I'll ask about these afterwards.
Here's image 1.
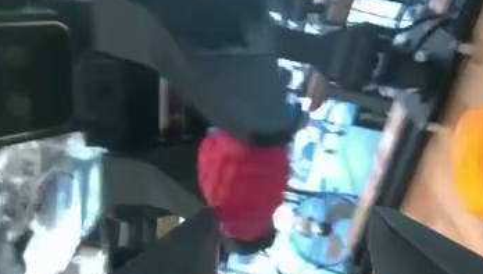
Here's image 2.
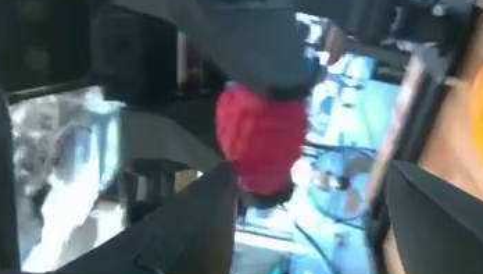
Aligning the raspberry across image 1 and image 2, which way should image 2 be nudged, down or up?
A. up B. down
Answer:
B
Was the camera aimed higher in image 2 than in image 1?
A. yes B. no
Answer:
B
